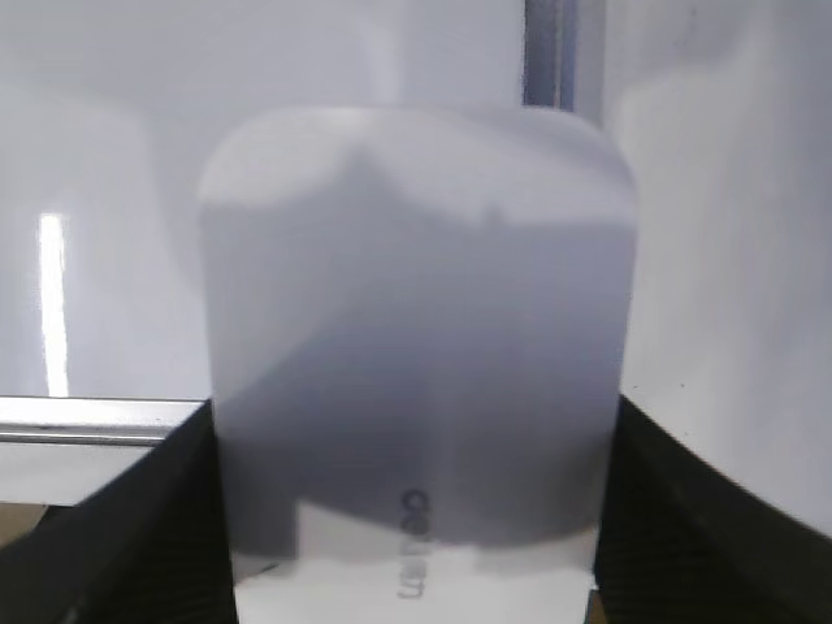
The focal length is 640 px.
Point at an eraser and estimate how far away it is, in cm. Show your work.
Position in the image: (416, 286)
Endpoints: (212, 366), (619, 366)
Size in pixels = 619 - 212 = 407 px
Physical size ≈ 6.1 cm
Distance = focal length × physical size / size in pixels = 640 × 6.1 / 407 = 9.6 cm
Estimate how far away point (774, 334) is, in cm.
24.5
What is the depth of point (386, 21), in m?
0.236
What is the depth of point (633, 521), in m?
0.092
